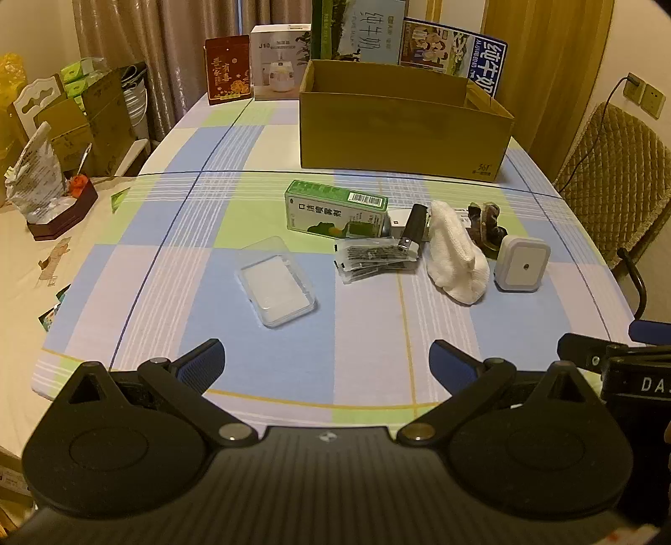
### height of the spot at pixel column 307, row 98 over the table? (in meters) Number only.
0.120

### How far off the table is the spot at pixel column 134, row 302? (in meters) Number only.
0.000

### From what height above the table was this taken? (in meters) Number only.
0.266

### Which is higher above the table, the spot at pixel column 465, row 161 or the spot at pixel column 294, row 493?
spot at pixel column 294, row 493

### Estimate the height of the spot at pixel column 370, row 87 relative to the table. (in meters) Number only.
0.080

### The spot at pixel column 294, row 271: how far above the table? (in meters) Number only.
0.000

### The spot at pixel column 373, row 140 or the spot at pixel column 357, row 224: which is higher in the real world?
spot at pixel column 373, row 140

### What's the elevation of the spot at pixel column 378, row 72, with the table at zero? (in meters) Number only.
0.116

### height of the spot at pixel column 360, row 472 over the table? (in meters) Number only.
0.205

